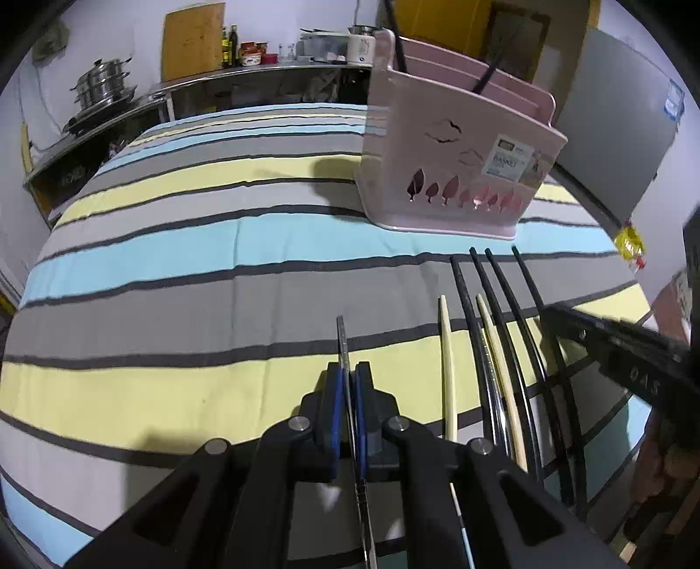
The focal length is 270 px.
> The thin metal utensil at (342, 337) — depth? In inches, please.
5.3
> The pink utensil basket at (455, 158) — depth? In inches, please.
5.8
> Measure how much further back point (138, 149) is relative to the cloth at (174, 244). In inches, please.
3.8
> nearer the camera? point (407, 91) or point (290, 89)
point (407, 91)
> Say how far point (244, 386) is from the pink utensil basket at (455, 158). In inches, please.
7.1
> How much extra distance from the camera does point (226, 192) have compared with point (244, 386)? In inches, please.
3.1
